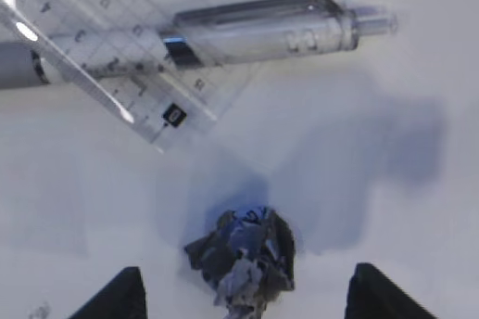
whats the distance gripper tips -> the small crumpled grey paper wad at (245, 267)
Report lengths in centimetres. My estimate: 0.3 centimetres.
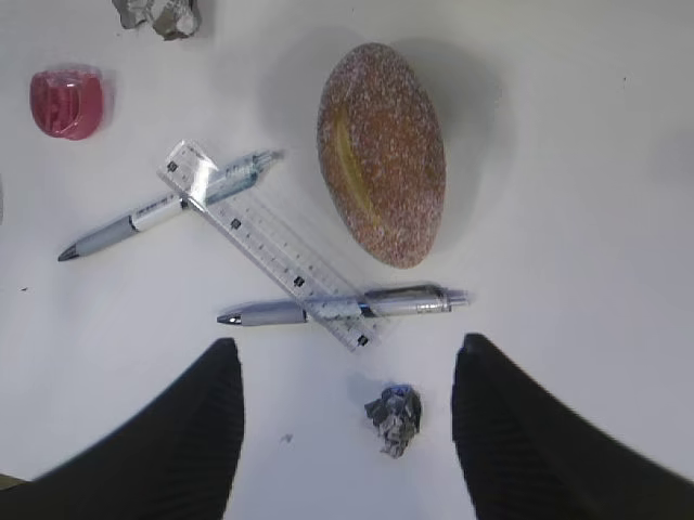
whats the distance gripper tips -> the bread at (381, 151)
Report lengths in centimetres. My estimate: 14.4 centimetres.
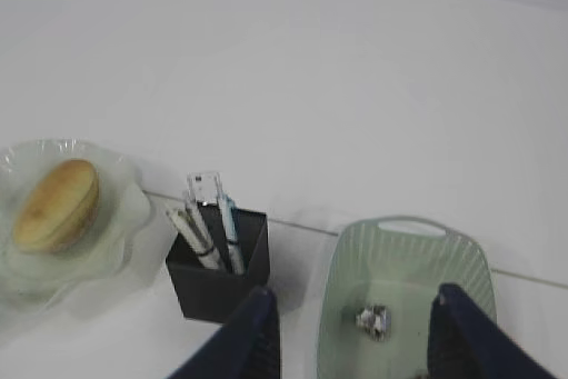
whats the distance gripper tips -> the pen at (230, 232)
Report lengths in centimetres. My estimate: 38.5 centimetres.
